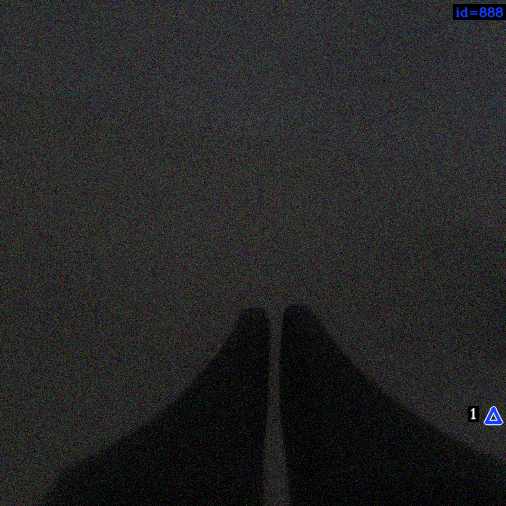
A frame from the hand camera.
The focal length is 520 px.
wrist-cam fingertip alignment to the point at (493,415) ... Right: 14.5 centimetres, down: 16.7 centimetres.
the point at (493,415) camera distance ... 35.1 centimetres.
